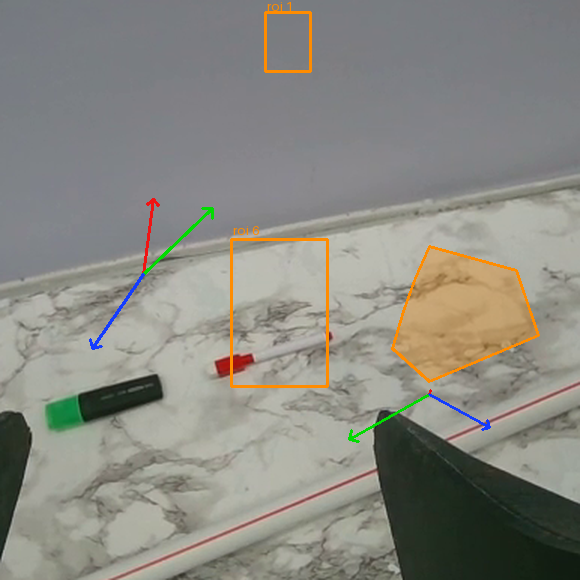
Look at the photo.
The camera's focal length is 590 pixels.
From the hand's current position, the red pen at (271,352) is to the right.
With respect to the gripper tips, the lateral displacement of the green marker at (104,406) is 10.1 centimetres to the left.
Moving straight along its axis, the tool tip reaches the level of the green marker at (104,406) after 21.4 centimetres.
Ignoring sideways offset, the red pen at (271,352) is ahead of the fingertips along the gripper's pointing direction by 25.1 centimetres.
